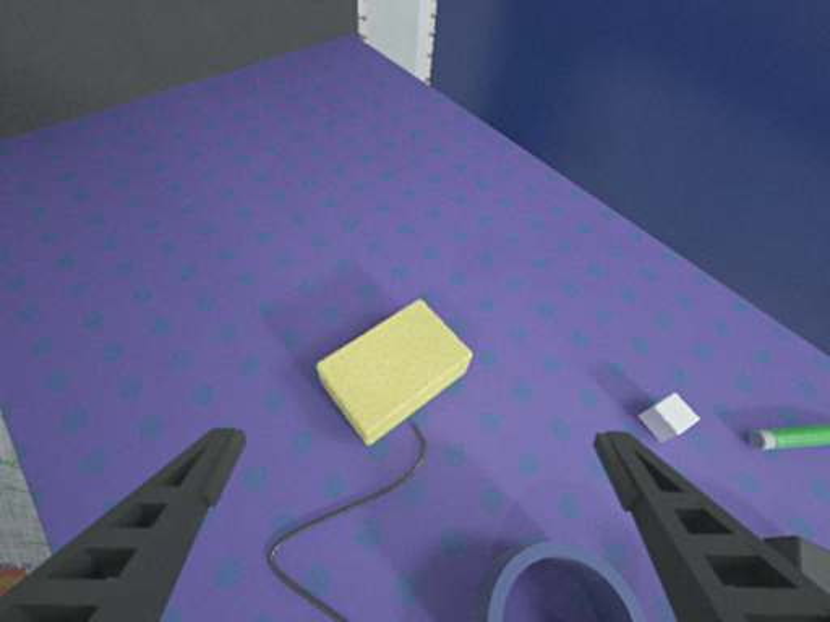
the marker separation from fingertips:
393 mm.
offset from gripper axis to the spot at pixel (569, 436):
124 mm to the right, then 186 mm down.
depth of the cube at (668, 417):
319 mm.
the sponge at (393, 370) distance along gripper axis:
182 mm.
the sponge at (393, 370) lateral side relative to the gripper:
Left.
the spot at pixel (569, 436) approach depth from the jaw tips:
174 mm.
